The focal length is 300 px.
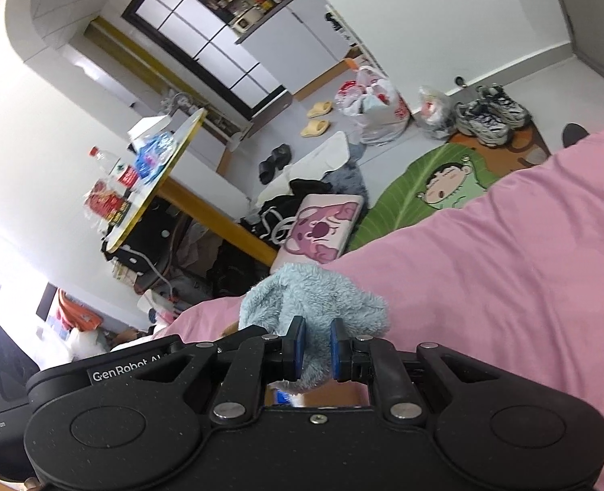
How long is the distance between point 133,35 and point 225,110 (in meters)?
1.270

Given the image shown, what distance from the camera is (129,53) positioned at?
201.3 cm

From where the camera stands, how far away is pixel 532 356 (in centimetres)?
19.1

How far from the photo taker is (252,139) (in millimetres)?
2413

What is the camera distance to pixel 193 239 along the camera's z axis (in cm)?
150.4

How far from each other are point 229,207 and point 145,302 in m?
0.691

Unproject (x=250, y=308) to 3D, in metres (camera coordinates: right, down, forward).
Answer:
(-0.027, 0.033, 0.153)

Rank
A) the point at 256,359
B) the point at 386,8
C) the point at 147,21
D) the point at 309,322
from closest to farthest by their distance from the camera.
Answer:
the point at 256,359
the point at 309,322
the point at 386,8
the point at 147,21

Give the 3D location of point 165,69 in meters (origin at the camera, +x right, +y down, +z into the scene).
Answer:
(-1.298, -1.647, 2.251)

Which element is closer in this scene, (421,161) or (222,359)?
(222,359)

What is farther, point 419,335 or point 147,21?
point 147,21

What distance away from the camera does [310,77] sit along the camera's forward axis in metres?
1.979

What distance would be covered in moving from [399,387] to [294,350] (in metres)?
0.042

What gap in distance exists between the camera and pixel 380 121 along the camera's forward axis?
1079 mm

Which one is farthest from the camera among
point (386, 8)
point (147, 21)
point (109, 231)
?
point (147, 21)

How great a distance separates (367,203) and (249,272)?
0.528 metres

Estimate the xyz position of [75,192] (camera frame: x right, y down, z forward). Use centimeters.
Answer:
(-113.4, -26.6, 116.6)

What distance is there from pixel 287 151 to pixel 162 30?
1.851m

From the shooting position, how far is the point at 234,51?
2.194m

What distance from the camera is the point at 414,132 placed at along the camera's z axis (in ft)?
3.561

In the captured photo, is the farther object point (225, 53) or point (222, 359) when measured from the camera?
point (225, 53)

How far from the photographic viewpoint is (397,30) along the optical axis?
0.821 m

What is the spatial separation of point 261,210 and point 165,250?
0.451 metres
